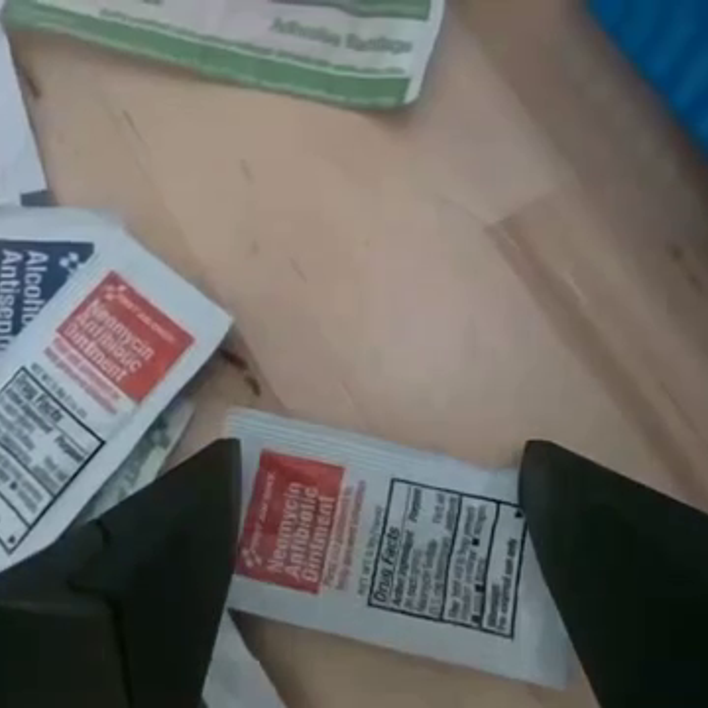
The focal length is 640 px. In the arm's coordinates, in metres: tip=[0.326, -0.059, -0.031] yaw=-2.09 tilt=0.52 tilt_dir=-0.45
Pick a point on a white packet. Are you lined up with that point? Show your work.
White packet: at (386, 559)
Where the gripper would land: (382, 464)
Offset right in the picture ≈ 0.000 m
Offset up in the picture ≈ -0.015 m
Picture right, in the arm's axes = (cos(yaw), sin(yaw)) = (cos(-2.09), sin(-2.09)) = (-0.496, -0.868)
Picture up, in the arm's axes = (-sin(yaw), cos(yaw)) = (0.868, -0.496)
Move = offset right × picture right + offset up × picture up = 0.000 × (-0.496, -0.868) + (-0.015) × (0.868, -0.496) = (-0.013, 0.007) m
Goal = tip + move = (0.326, -0.059) + (-0.013, 0.007) = (0.313, -0.052) m
Distance to move = √((-0.013)² + 0.007²) = 0.015 m
Lined up (within 0.02 m)? 0.015 < 0.02, so yes
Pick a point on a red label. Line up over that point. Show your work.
Red label: at (290, 520)
Where the gripper would land: (382, 464)
Offset right in the picture ≈ -0.015 m
Offset up in the picture ≈ -0.008 m
Picture right, in the arm's axes = (cos(yaw), sin(yaw)) = (cos(-2.09), sin(-2.09)) = (-0.496, -0.868)
Picture up, in the arm's axes = (-sin(yaw), cos(yaw)) = (0.868, -0.496)
Move = offset right × picture right + offset up × picture up = -0.015 × (-0.496, -0.868) + (-0.008) × (0.868, -0.496) = (0.000, 0.017) m
Goal = tip + move = (0.326, -0.059) + (0.000, 0.017) = (0.326, -0.042) m
Distance to move = √(0.000² + 0.017²) = 0.017 m
Lined up already (within 0.02 m)? 0.017 < 0.02, so yes
